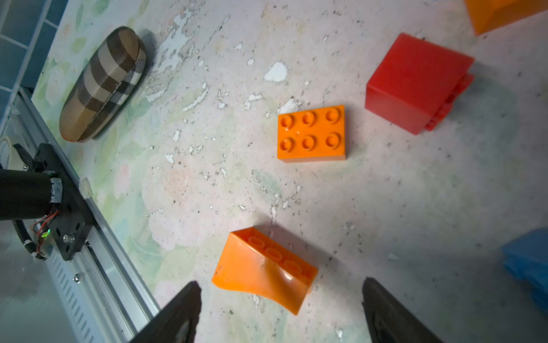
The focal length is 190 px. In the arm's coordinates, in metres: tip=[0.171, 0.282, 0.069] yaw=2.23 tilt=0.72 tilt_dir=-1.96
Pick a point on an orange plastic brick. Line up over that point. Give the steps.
Orange plastic brick: pixel (259, 268)
Going straight down, the gripper lands at: (298, 268)
Offset right in the picture ≈ -0.024 m
Offset up in the picture ≈ 0.000 m
Picture right, in the arm's axes = (cos(yaw), sin(yaw)) = (cos(2.23), sin(2.23)) = (-0.612, 0.790)
Picture up, in the arm's axes = (-sin(yaw), cos(yaw)) = (-0.790, -0.612)
Move = offset right · picture right + offset up · picture up = -0.024 · (-0.612, 0.790) + 0.000 · (-0.790, -0.612) = (0.015, -0.019) m
New position = tip + move = (0.171, 0.282) + (0.015, -0.019) = (0.186, 0.263) m
Distance to move = √(0.015² + (-0.019)²) = 0.024 m
Lined up before moving (within 0.02 m)? 0.024 ≥ 0.02, so no
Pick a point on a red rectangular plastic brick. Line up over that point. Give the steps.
Red rectangular plastic brick: pixel (419, 79)
Going straight down, the gripper lands at: (298, 268)
Offset right in the picture ≈ 0.071 m
Offset up in the picture ≈ 0.100 m
Picture right, in the arm's axes = (cos(yaw), sin(yaw)) = (cos(2.23), sin(2.23)) = (-0.612, 0.790)
Picture up, in the arm's axes = (-sin(yaw), cos(yaw)) = (-0.790, -0.612)
Move = offset right · picture right + offset up · picture up = 0.071 · (-0.612, 0.790) + 0.100 · (-0.790, -0.612) = (-0.122, -0.005) m
New position = tip + move = (0.171, 0.282) + (-0.122, -0.005) = (0.049, 0.277) m
Distance to move = √((-0.122)² + (-0.005)²) = 0.122 m
Lined up before moving (within 0.02 m)? 0.122 ≥ 0.02, so no
